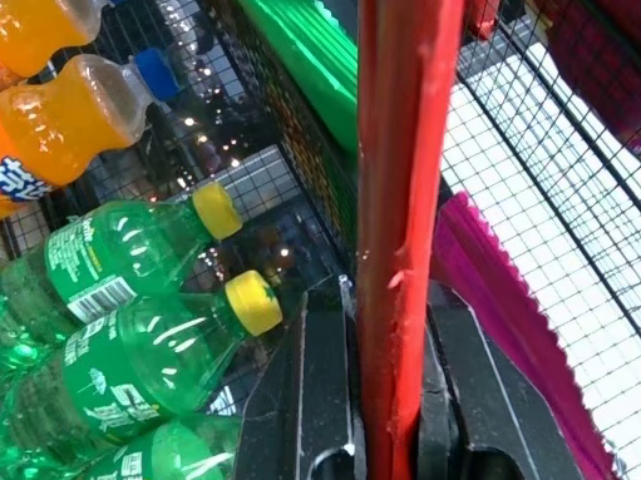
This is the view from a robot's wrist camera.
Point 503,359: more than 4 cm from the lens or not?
yes
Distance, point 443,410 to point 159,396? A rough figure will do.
approx. 19 cm
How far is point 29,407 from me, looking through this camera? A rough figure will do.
approx. 22 cm
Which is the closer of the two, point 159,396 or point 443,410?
point 443,410
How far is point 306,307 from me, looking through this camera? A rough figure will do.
approx. 8 cm
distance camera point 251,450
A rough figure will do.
approx. 6 cm
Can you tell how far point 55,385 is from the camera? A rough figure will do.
approx. 22 cm
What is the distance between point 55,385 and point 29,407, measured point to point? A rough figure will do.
approx. 2 cm
